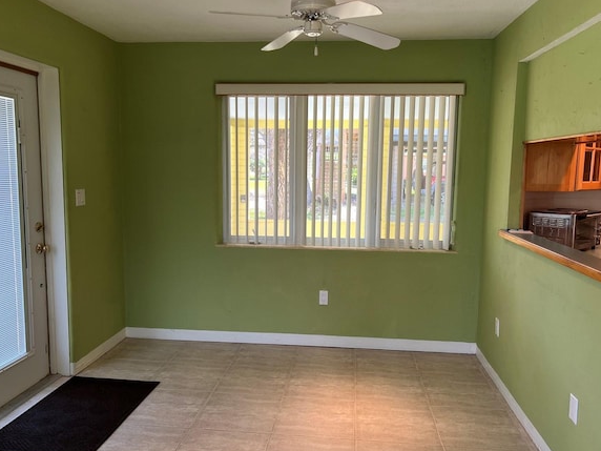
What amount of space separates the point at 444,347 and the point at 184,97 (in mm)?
2990

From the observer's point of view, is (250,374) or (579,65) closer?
(579,65)

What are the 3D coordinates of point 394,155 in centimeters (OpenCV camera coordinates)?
(75, -56, 346)

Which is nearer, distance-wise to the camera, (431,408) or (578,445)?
(578,445)

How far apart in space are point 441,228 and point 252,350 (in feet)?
6.09

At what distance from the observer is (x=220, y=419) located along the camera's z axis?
8.58ft

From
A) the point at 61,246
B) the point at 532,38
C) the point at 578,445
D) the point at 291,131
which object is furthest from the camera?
the point at 291,131

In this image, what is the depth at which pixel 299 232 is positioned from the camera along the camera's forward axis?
12.0 feet

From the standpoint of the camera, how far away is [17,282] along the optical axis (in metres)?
2.77

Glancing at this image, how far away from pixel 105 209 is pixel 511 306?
10.1ft

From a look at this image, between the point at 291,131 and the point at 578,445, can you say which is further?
the point at 291,131

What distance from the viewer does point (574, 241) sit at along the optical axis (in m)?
2.98

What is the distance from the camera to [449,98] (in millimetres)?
3390

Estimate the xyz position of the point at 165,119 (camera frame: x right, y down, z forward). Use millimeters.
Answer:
(-1121, -883, 3629)

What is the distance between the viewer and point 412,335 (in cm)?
363

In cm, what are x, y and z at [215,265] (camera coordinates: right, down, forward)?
(-72, 34, 374)

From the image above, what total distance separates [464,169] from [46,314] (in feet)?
10.7

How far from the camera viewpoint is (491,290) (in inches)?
128

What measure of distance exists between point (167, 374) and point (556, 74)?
315 centimetres

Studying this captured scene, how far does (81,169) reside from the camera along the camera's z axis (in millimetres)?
3144

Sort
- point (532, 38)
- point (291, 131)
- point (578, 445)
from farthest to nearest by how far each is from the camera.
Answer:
1. point (291, 131)
2. point (532, 38)
3. point (578, 445)

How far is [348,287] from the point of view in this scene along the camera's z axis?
3.63 metres

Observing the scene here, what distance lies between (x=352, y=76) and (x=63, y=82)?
2.06 m
